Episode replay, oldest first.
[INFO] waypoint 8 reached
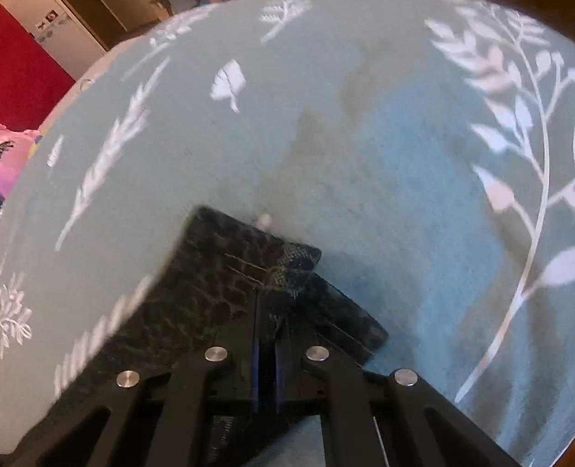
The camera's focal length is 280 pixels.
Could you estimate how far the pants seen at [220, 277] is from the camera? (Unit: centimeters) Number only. 14.2
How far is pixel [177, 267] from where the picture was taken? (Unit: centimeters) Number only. 15.1
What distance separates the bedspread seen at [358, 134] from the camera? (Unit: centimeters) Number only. 16.3
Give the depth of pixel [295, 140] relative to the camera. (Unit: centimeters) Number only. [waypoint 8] 18.5
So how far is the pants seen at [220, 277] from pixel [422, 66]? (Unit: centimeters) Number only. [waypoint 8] 20.3
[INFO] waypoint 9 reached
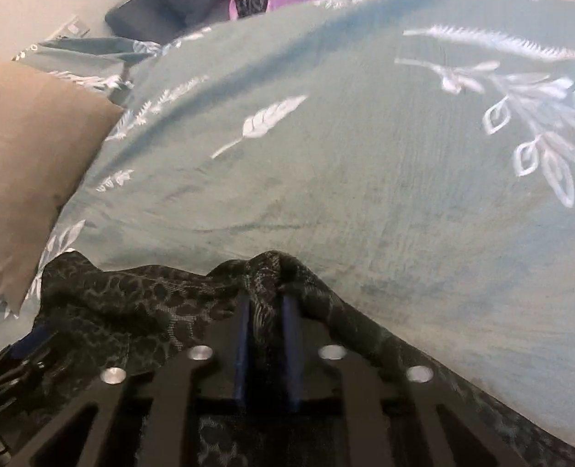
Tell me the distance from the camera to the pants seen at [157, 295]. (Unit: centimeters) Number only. 14.7
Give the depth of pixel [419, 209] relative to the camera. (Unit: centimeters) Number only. 15.6
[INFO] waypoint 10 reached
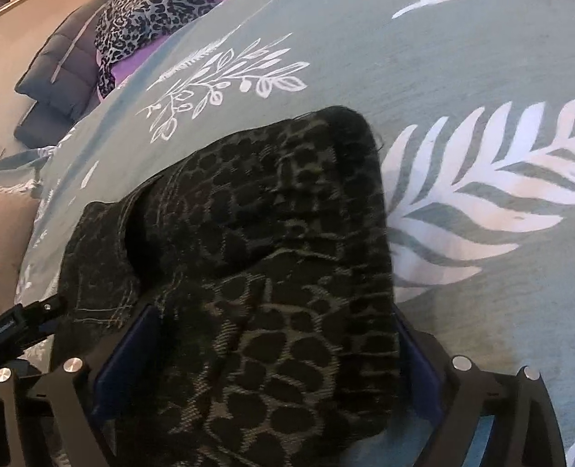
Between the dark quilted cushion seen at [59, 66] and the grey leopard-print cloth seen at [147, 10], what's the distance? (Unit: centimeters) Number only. 70.2
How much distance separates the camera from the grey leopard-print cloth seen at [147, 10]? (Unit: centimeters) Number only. 63.5
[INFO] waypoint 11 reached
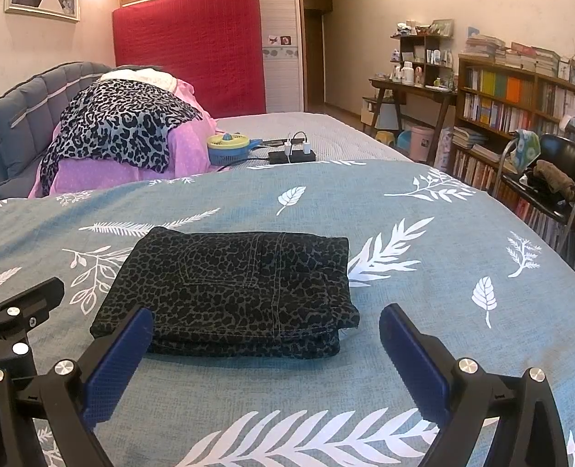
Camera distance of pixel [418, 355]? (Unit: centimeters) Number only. 8.0
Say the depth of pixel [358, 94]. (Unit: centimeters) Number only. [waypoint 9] 23.0
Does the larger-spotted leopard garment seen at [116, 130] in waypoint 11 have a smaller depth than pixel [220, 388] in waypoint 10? no
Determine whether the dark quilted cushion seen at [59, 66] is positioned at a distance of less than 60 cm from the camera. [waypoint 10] no
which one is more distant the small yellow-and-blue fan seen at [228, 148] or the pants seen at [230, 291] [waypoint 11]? small yellow-and-blue fan
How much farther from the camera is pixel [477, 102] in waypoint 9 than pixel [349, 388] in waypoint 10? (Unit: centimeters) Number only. 9.8
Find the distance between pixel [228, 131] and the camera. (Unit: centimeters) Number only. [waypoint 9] 27.2
